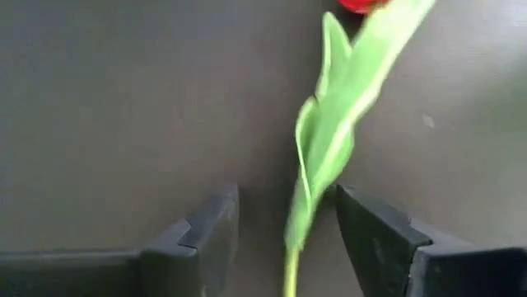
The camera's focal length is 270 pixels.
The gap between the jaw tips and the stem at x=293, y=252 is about 0.03 metres.
